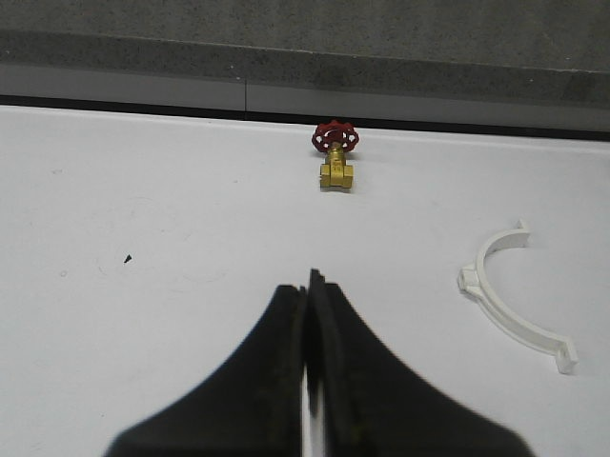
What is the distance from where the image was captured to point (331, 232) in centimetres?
45.1

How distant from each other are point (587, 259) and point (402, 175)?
19.5 centimetres

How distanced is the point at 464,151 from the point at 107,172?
40.5 cm

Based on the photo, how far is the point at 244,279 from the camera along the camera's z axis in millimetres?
404

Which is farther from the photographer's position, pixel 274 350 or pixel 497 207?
pixel 497 207

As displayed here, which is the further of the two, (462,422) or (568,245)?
(568,245)

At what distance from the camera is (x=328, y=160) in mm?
503

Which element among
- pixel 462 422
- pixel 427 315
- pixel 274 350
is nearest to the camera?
pixel 462 422

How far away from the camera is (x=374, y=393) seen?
71mm

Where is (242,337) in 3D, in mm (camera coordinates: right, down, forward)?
(-49, 101, 363)

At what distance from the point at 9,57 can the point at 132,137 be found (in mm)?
160

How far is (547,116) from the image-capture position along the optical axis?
1.891 ft

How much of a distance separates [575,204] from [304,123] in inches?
12.54

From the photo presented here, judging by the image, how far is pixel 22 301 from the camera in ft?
1.22

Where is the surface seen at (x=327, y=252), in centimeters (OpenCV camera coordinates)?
(2.0, 4.2, 43.2)

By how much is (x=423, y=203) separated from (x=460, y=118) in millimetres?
157

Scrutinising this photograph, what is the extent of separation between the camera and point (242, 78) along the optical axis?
542 mm

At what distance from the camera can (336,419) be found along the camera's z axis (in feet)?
0.22

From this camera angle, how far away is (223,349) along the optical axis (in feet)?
1.16

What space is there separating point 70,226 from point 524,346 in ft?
1.33

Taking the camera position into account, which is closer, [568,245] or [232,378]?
[232,378]

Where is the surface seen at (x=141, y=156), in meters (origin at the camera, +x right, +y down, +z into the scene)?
(-0.179, -0.055, 0.513)

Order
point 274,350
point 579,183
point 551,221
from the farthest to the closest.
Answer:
1. point 579,183
2. point 551,221
3. point 274,350
